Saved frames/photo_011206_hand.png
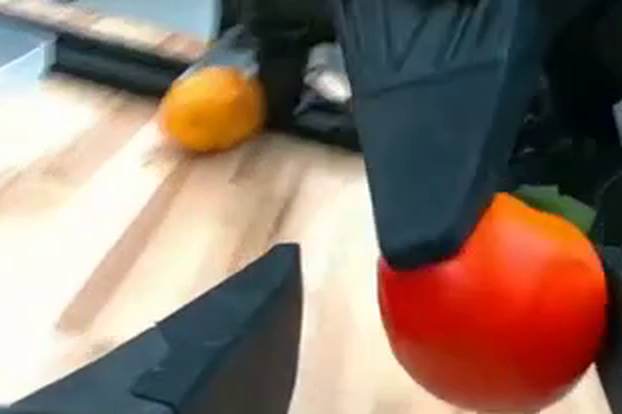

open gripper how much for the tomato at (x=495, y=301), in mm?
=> About 33mm across.
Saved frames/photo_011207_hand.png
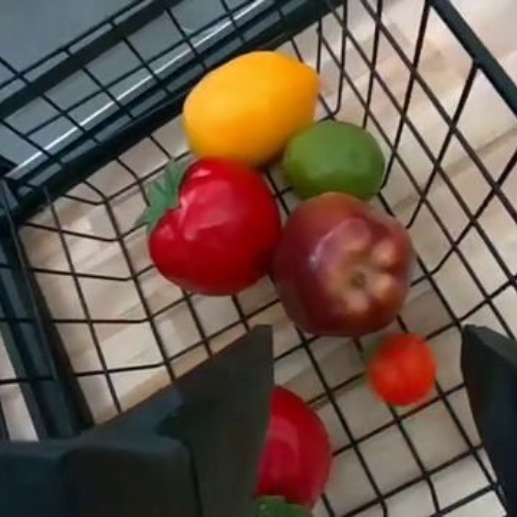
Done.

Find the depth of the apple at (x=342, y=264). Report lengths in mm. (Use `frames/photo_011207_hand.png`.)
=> The camera is 183mm from the apple at (x=342, y=264).
